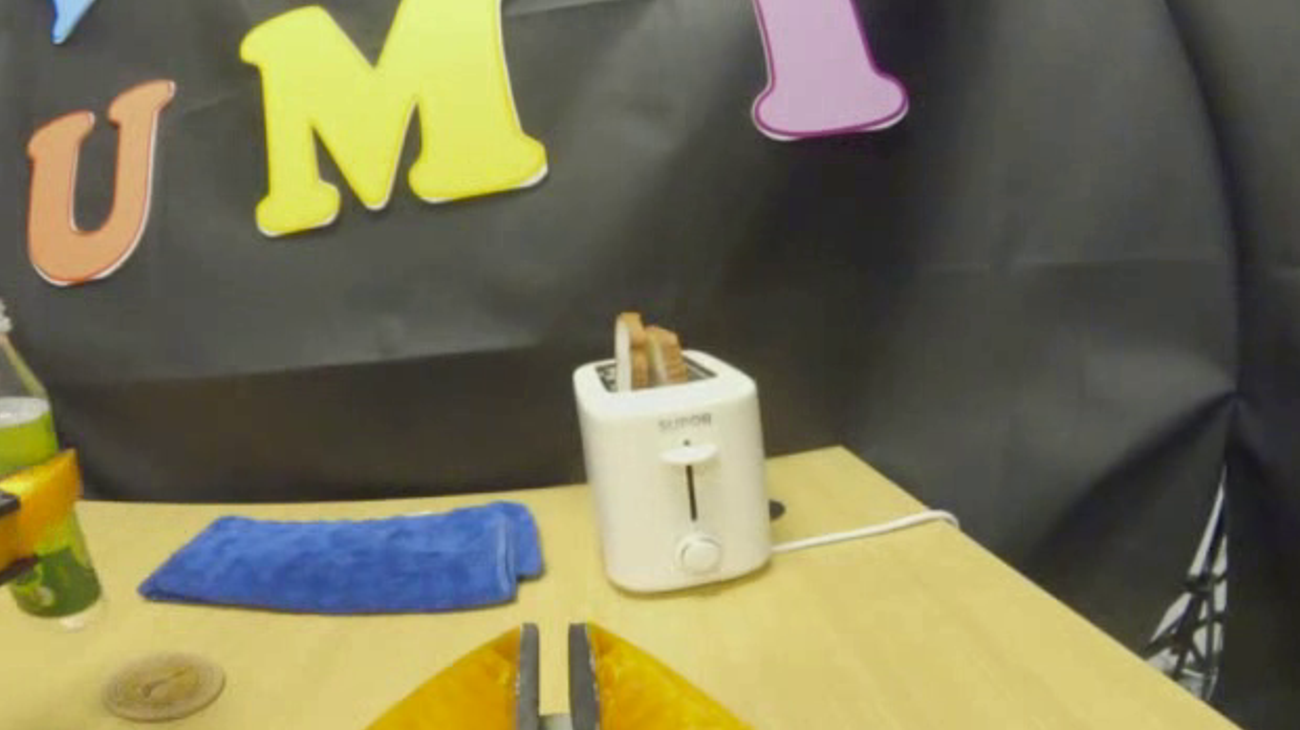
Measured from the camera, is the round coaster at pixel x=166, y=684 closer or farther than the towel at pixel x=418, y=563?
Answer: Closer.
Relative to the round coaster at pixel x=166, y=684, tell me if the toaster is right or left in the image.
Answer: Right.
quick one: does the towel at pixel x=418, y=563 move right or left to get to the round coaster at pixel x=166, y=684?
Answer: Left.
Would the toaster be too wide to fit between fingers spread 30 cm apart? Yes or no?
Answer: No.
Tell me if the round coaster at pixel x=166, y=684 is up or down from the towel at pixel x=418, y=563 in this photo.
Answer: Down.
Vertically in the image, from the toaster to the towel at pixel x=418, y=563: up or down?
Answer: Down.
